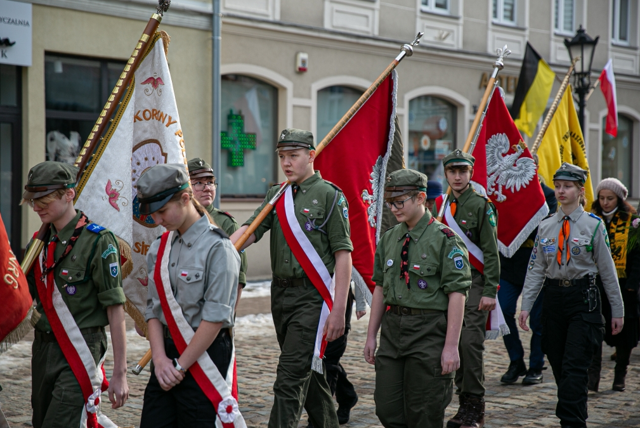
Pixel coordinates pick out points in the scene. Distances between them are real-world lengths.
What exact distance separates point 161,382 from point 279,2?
11.2 m

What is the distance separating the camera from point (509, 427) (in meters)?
5.33

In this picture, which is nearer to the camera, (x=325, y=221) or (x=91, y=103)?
(x=325, y=221)

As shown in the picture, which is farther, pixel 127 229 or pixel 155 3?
pixel 155 3

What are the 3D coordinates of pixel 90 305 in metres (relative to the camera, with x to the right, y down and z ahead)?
(-1.20, 0.48, 3.60)

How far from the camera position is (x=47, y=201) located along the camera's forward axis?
3.58 m

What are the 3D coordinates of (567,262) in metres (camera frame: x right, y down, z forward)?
(1.89, 0.37, 5.29)

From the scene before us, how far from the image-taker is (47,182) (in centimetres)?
353

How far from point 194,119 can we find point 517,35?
9.48 m

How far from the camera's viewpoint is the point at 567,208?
5415mm

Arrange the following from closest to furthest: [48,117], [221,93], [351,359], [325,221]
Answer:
[325,221]
[351,359]
[48,117]
[221,93]

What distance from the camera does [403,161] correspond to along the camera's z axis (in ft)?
20.1

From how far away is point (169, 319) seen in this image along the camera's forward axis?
308 cm

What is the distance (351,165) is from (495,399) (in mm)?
2478

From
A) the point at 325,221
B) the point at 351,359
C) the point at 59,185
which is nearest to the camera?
the point at 59,185

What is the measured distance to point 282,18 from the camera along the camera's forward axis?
13321 mm

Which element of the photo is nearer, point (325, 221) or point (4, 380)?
point (325, 221)

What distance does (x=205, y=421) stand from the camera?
306 centimetres

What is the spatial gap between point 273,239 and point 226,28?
28.9 ft

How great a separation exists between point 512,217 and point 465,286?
11.8 ft

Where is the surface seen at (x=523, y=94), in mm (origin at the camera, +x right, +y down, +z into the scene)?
(3046, -1793, 10340)

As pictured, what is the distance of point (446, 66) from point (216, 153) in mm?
6690

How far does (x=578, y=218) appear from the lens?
5380 mm
